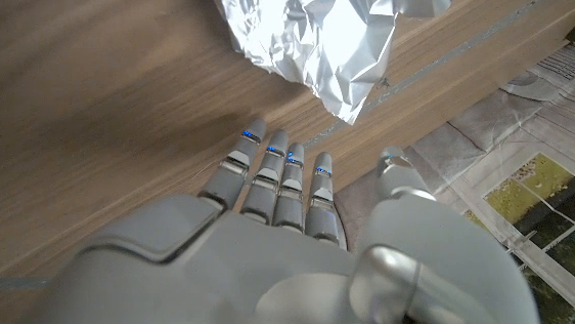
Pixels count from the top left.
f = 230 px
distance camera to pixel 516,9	29.4 centimetres
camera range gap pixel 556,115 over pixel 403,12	33.2 centimetres
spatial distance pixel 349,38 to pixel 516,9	32.7 centimetres
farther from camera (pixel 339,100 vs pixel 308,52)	Pixel 339,100
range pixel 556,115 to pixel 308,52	68.0 centimetres
